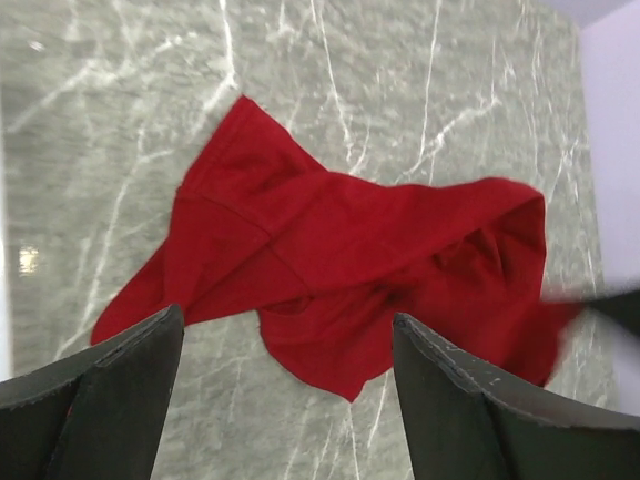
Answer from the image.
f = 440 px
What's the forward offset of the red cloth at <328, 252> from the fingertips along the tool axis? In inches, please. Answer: 7.0
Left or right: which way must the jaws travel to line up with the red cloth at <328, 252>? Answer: right
